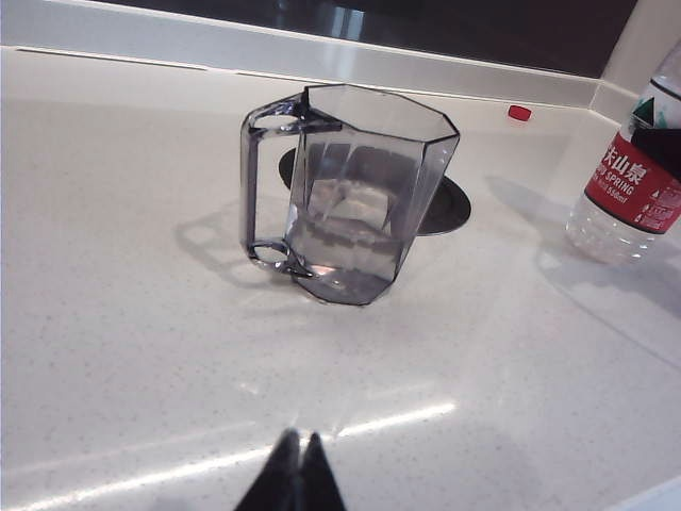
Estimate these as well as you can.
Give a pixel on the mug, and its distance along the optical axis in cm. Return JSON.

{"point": [346, 192], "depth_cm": 23.5}

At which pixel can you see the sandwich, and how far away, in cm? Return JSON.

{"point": null, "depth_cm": null}

